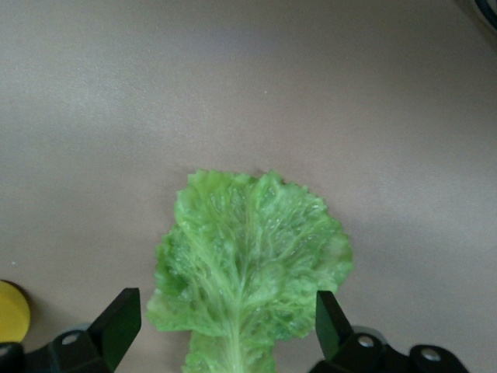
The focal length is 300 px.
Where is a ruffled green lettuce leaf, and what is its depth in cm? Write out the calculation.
Location: (248, 256)
Endpoints: (156, 270), (347, 275)
Span in the image = √((347 − 156)² + (275 − 270)²) = 191 px
Real span ≈ 12.0 cm
Depth = focal length × real span ÷ span in the image = 300 × 12.0 ÷ 191 = 18.8 cm
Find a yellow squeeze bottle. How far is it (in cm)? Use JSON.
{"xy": [12, 311], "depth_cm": 17.8}
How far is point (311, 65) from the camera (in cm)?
18.6
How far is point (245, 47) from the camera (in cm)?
18.5
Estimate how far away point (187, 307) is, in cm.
18.0
